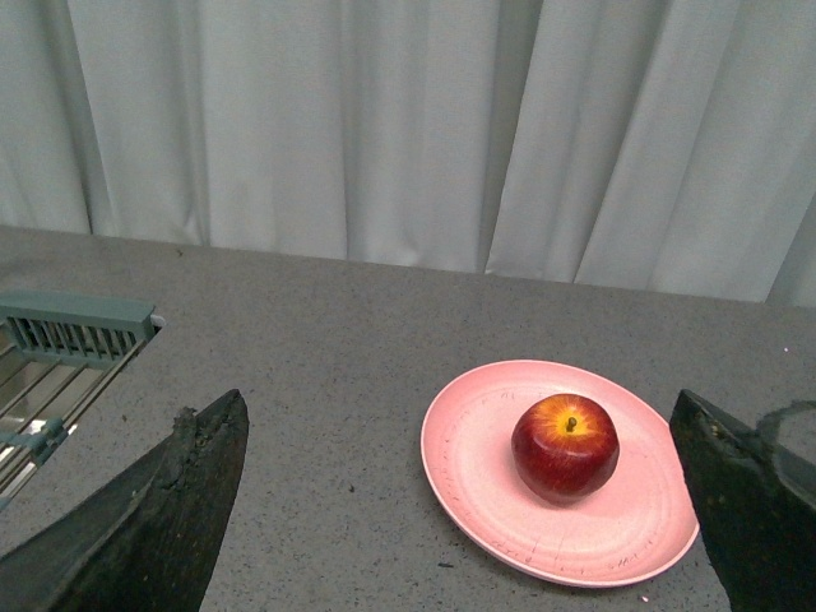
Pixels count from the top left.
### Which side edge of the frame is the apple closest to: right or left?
right

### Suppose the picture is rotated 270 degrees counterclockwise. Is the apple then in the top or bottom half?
bottom

